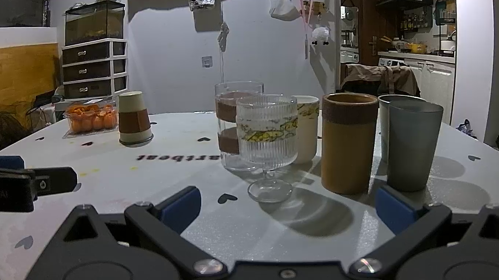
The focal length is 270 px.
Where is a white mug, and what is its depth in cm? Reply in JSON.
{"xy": [307, 127], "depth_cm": 41.1}
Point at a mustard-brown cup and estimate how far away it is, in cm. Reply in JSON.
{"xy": [349, 143], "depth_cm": 32.0}
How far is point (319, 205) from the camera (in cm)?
31.6
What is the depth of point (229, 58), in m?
1.336
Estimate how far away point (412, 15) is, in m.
3.105
